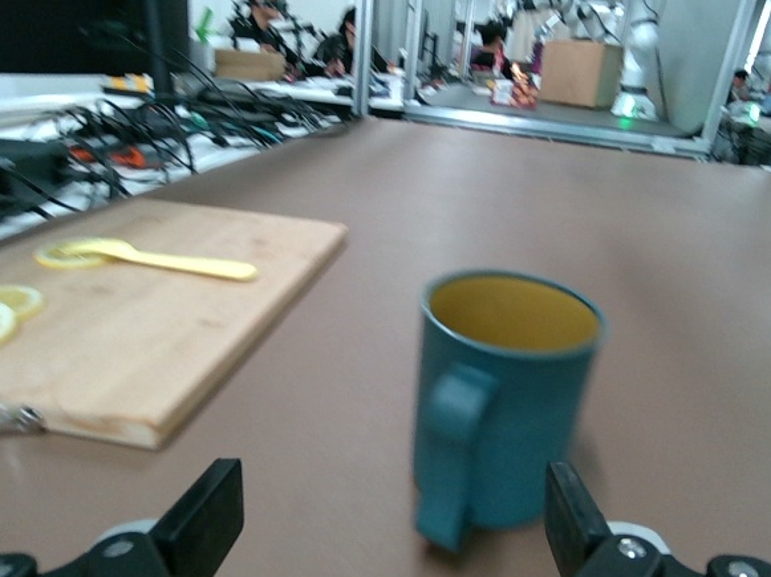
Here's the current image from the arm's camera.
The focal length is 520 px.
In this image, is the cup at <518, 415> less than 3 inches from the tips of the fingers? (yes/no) Yes
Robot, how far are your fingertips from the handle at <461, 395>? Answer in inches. 1.3
